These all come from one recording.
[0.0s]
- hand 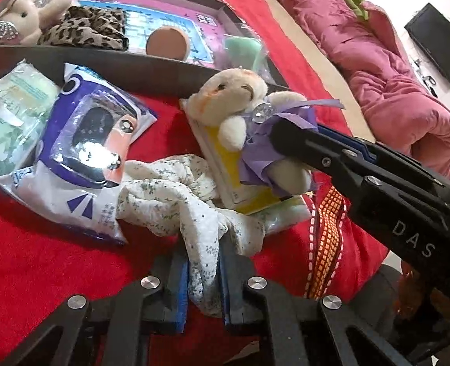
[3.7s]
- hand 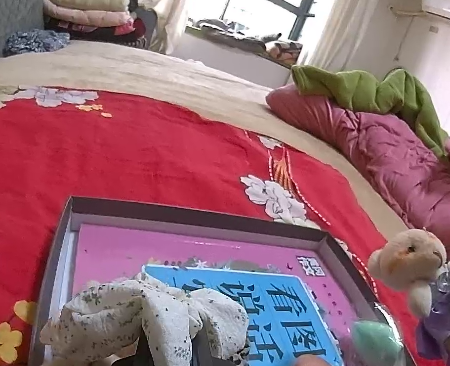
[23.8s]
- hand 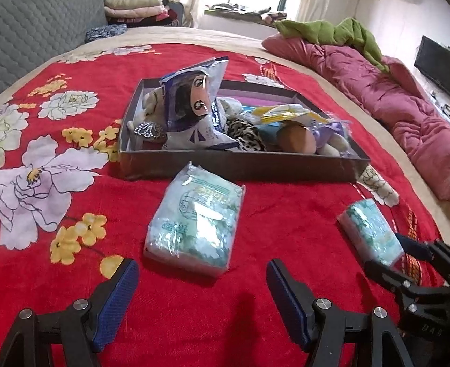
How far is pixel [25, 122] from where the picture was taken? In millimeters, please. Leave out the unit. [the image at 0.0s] 93
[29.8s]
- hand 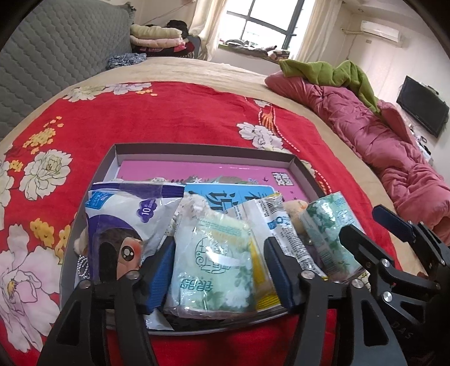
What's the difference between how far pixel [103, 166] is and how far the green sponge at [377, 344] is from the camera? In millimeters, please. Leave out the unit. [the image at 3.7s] 134
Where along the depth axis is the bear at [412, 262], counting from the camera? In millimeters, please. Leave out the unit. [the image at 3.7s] 164
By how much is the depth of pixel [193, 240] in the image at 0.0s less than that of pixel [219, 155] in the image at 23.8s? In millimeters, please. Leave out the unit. 81
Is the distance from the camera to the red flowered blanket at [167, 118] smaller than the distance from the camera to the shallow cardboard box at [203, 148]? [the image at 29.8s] nope
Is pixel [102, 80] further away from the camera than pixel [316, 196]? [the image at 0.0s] nope
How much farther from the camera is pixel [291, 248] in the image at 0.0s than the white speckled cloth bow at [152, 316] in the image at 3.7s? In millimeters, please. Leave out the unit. 97
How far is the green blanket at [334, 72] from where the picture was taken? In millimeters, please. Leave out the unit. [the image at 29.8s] 736
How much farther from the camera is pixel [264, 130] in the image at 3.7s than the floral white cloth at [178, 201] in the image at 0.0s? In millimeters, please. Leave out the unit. 707
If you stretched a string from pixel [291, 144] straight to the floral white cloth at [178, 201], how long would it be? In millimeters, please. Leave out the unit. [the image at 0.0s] 71
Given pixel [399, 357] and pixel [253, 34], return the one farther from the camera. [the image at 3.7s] pixel [253, 34]
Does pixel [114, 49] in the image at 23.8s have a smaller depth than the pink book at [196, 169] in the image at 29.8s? nope
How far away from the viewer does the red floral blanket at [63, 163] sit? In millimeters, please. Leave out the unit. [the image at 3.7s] 324
